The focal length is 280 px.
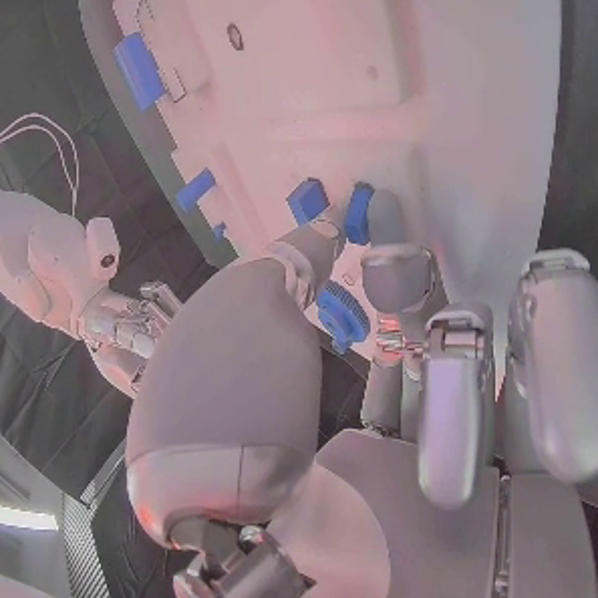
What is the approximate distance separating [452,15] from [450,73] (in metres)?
0.015

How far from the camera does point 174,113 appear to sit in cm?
26.4

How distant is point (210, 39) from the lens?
135mm

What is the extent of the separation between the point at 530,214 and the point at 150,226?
1.258 metres

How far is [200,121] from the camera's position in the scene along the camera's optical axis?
222 mm

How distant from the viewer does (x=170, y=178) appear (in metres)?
0.475

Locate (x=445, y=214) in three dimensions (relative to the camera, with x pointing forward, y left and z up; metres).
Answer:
(0.097, -0.059, 0.027)

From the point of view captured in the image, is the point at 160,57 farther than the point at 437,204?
Yes

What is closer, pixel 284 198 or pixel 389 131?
pixel 389 131

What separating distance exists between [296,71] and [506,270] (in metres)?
0.113

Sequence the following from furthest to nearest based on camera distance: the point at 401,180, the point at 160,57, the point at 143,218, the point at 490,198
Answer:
1. the point at 143,218
2. the point at 160,57
3. the point at 401,180
4. the point at 490,198

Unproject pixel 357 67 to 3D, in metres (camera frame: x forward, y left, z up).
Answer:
(0.083, -0.018, 0.067)

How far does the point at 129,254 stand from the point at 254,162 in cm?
110.0

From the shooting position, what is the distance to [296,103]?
11.9cm

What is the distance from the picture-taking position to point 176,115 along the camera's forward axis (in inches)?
10.37

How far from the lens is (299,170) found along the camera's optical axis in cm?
15.2

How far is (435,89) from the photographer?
0.070 meters

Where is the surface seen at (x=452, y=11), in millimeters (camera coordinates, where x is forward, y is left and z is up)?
(51, -39, 64)

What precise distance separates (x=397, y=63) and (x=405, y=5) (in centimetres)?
1.6

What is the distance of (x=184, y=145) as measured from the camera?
11.26 inches

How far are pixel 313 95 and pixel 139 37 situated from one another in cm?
21.7

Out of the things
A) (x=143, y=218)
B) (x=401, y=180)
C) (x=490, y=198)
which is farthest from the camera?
(x=143, y=218)
